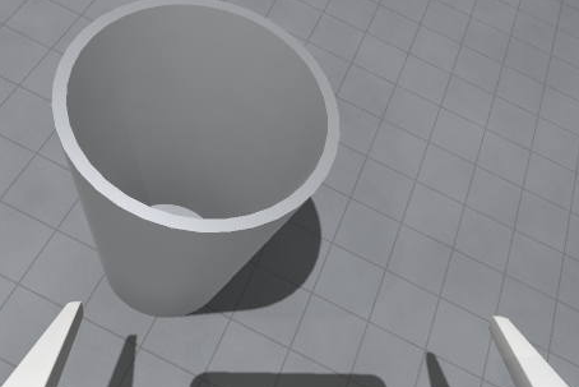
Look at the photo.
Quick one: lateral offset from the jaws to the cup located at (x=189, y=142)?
About 3.0cm left.

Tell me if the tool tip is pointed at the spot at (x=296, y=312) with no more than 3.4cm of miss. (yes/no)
no

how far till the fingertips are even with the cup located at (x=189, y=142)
It's 6.7cm.

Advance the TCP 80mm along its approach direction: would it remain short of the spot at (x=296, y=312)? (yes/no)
no

